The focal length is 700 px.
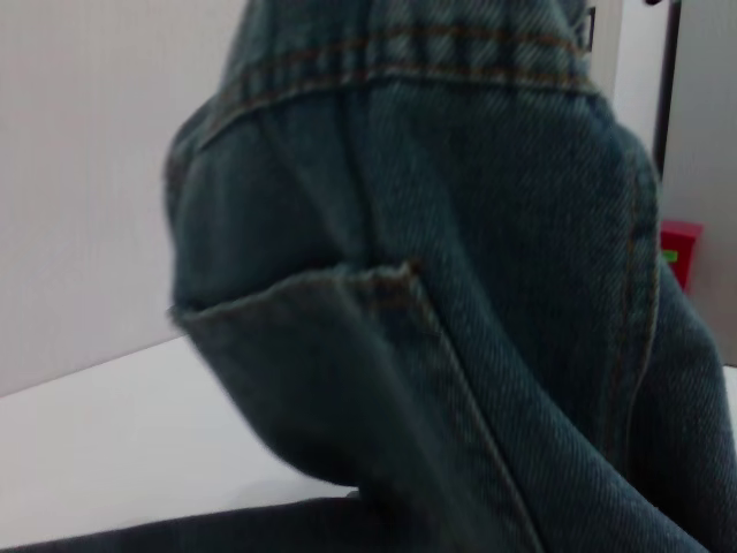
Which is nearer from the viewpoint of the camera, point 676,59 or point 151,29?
point 151,29

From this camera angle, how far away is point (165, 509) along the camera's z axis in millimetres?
331

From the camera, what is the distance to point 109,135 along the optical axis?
0.507 metres

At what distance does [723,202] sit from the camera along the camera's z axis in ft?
7.216

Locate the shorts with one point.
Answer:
[311, 295]

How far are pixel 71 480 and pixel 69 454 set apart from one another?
0.032m

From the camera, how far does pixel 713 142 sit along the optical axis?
2173 mm

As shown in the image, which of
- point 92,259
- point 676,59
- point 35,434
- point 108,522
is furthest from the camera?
point 676,59

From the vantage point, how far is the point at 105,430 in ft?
1.365

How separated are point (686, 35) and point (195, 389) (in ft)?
7.042

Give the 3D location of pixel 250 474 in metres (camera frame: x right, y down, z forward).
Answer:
(-0.057, 0.101, 0.364)

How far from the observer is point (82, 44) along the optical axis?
47.7 centimetres

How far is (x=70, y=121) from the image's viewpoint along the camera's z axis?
478mm

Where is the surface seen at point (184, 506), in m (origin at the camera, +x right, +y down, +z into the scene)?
(-0.083, 0.108, 0.335)

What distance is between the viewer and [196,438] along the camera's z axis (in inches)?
15.92

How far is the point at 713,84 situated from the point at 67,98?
83.90 inches

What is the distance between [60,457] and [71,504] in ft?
0.170
